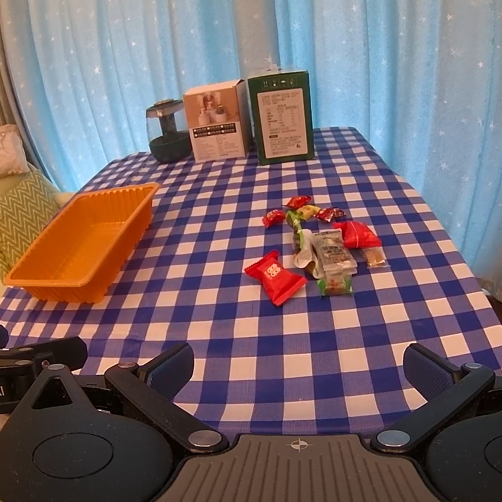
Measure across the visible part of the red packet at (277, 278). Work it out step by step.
Real size ≈ 6.0 cm
Opposite edges: (260, 259), (292, 294)
Size in the image = √((292 − 260)² + (294 − 259)²) = 47 px
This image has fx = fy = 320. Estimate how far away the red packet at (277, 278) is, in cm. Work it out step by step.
Depth = focal length × real size ÷ size in the image = 320 × 6.0 ÷ 47 = 40.9 cm
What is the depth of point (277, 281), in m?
0.378
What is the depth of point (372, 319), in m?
0.347
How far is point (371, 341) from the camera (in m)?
0.325
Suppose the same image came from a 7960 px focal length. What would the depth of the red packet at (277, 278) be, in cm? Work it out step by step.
Depth = focal length × real size ÷ size in the image = 7960 × 6.0 ÷ 47 = 1016.2 cm
